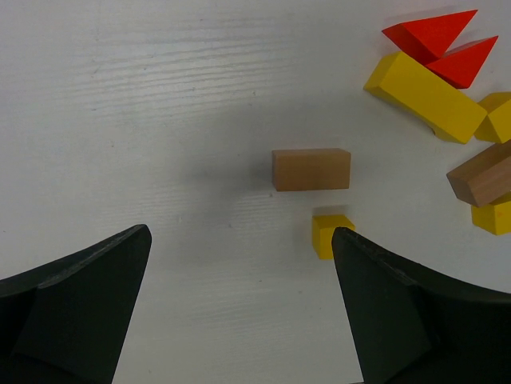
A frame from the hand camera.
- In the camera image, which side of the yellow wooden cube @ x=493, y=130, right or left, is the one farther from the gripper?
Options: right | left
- right
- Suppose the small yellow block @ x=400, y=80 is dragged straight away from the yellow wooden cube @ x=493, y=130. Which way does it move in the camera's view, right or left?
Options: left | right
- left
